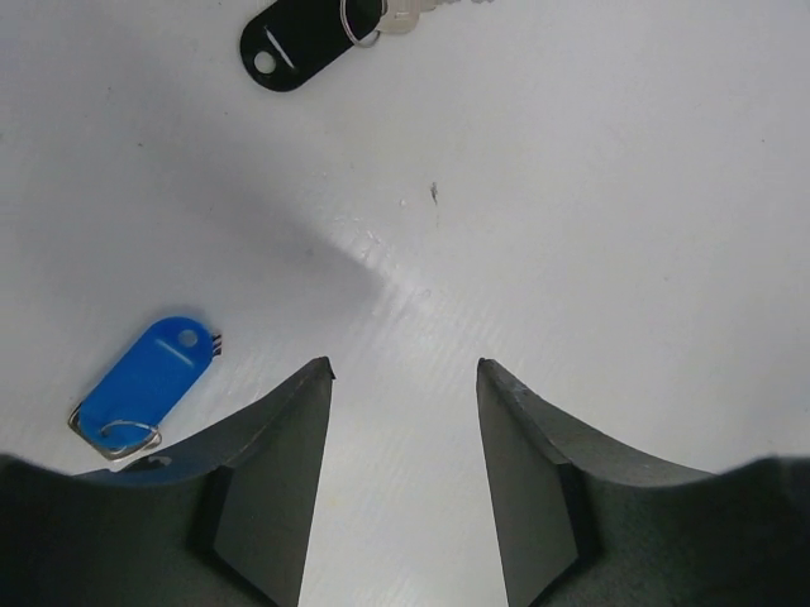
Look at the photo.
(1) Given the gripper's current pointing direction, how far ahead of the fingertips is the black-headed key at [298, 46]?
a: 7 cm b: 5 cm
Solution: a
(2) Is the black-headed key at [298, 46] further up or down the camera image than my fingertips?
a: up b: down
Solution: a
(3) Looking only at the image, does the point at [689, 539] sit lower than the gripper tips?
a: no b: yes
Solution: b
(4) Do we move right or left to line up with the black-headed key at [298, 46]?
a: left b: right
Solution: a
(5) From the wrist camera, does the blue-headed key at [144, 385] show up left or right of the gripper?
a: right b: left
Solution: b
